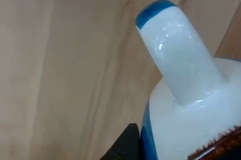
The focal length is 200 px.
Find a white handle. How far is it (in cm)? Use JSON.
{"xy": [175, 42], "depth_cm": 6.0}
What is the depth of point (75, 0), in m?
0.15
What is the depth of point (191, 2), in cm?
14.9
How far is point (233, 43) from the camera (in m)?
0.16
